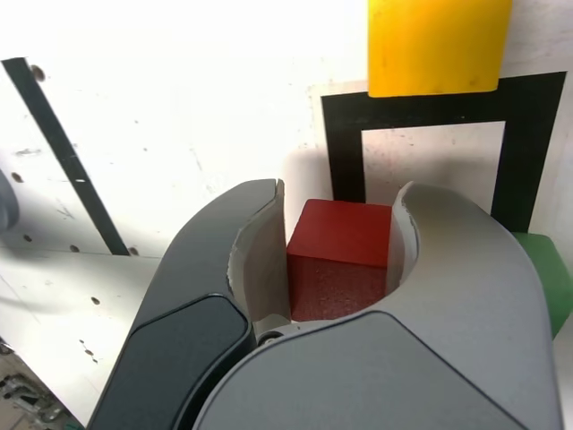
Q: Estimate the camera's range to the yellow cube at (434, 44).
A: 108 millimetres.
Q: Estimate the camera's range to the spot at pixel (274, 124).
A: 182 millimetres.
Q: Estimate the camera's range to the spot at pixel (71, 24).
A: 182 millimetres.
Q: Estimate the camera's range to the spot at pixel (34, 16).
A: 186 millimetres.
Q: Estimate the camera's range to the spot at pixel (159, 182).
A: 227 millimetres.
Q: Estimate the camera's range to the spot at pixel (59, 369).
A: 473 millimetres.
